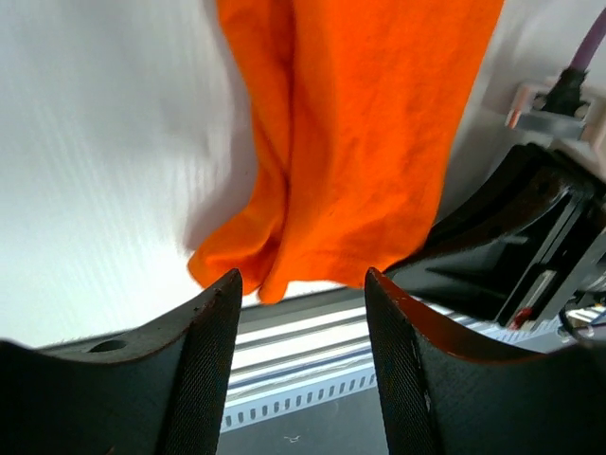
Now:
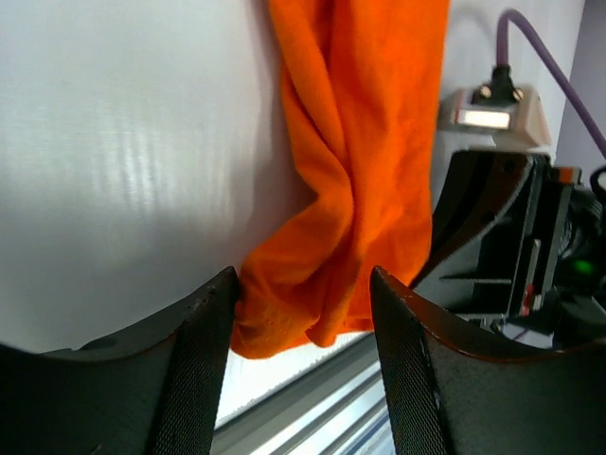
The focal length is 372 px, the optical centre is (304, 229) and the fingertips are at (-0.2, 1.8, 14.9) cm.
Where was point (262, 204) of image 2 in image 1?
[239, 182]
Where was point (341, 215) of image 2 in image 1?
[272, 216]
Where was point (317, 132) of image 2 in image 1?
[268, 145]
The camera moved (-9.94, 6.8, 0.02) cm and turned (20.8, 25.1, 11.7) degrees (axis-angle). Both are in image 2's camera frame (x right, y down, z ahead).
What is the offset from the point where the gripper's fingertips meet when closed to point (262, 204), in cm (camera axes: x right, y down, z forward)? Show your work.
Match in image 1: (239, 182)
Lens distortion: small
With the camera's turn undone = (239, 182) rotated by (-20.8, -25.1, -11.7) degrees = (42, 363)
Parallax in x = 42 - 262 = -220 px
Pixels from centre = 42 - 304 = -262 px
Depth = (focal length × move right - pixels from centre × move ahead) / parallax = (372 × (-9.94) - (-262) × 0.02) / (-220) = (-3697.68 - (-5.24)) / (-220) = -3692.44 / (-220) = 16.8 cm
Right of the camera = (x - centre x) × depth / focal length = (262 - 304) × 16.8 / 372 = -1.9 cm
Down from the camera = (y - centre y) × depth / focal length = (204 - 229) × 16.8 / 372 = -1.1 cm
Offset = (right, down, depth) - fingertips = (-1.9, -1.1, 16.8) - (-0.2, 1.8, 14.9) = (-1.7, -2.9, 1.9) cm
If I closed now, would that point be between the fingertips? no
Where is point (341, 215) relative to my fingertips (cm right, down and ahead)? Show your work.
Match in image 1: (272, 216)
Lens distortion: small
With the camera's turn undone = (272, 216) rotated by (-20.8, -25.1, -11.7) degrees = (93, 395)
Parallax in x = 93 - 341 = -248 px
Pixels from centre = 93 - 304 = -211 px
Depth = (focal length × move right - pixels from centre × move ahead) / parallax = (372 × (-9.94) - (-211) × 0.02) / (-248) = (-3697.68 - (-4.22)) / (-248) = -3693.46 / (-248) = 14.9 cm
Right of the camera = (x - centre x) × depth / focal length = (341 - 304) × 14.9 / 372 = 1.5 cm
Down from the camera = (y - centre y) × depth / focal length = (215 - 229) × 14.9 / 372 = -0.6 cm
Offset = (right, down, depth) - fingertips = (1.5, -0.6, 14.9) - (-0.2, 1.8, 14.9) = (1.7, -2.4, 0.0) cm
If I closed now, would that point be between the fingertips? no
